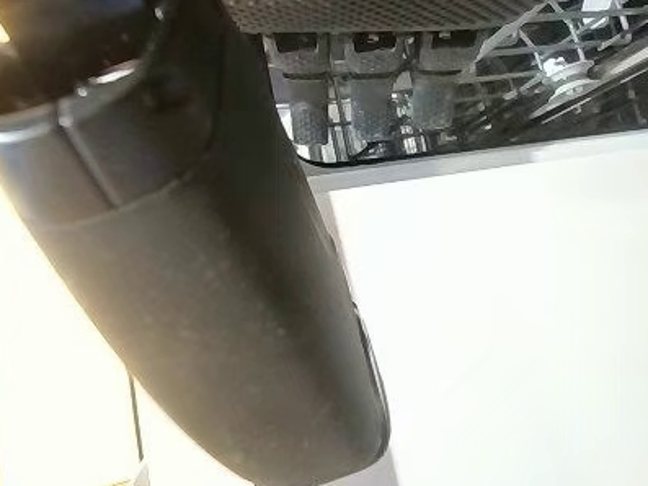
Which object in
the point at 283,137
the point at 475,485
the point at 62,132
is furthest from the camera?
the point at 475,485

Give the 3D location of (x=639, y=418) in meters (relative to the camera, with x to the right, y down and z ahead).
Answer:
(0.196, 0.109, 0.306)

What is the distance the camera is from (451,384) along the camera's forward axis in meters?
0.269

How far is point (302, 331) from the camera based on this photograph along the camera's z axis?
80 mm

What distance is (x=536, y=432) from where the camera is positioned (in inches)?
10.98

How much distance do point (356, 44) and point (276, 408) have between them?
9.3cm

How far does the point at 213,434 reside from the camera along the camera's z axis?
8.8 centimetres

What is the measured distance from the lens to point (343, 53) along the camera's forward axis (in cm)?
13.2

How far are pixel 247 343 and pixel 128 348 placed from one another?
0.061ft

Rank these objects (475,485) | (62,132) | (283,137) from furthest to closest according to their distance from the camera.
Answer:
(475,485), (283,137), (62,132)

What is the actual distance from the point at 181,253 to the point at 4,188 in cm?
2.3

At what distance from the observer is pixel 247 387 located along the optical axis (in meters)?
0.081

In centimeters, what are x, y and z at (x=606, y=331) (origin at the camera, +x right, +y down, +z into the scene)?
(18.0, 5.6, 31.2)

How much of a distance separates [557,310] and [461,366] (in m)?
0.079

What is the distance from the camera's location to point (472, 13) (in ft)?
0.263

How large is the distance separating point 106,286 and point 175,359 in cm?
1.6

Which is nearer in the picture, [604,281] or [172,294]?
[172,294]

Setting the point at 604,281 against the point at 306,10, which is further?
the point at 604,281

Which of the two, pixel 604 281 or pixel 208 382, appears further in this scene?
pixel 604 281

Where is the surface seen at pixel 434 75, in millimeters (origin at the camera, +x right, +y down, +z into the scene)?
(31, -47, 135)

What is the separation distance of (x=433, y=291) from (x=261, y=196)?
0.225m

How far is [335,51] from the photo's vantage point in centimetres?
13.1

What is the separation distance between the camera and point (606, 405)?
30.0cm
